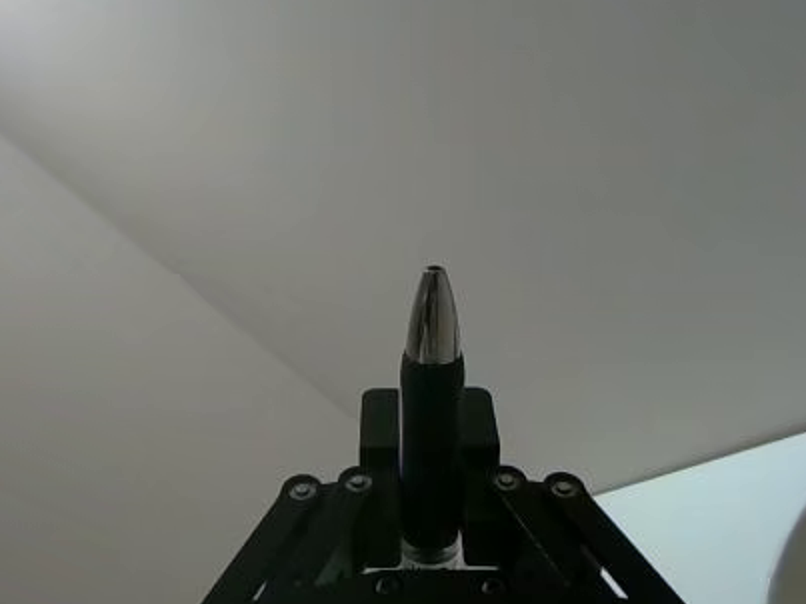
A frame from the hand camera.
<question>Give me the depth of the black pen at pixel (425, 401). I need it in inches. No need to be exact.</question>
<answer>6 inches</answer>
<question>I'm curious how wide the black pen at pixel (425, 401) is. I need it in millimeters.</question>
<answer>12 millimeters</answer>
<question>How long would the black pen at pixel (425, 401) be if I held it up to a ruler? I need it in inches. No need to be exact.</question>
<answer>2 inches</answer>
